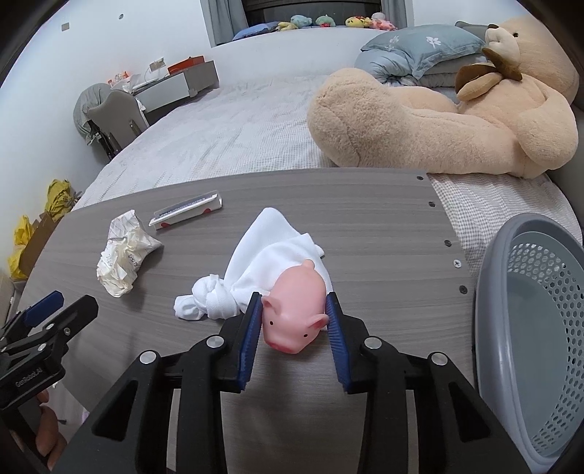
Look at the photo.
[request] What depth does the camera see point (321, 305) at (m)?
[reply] 0.115
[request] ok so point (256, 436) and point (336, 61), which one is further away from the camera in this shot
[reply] point (336, 61)
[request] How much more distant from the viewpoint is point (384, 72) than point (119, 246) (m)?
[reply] 0.509
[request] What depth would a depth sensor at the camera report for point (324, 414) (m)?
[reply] 0.104
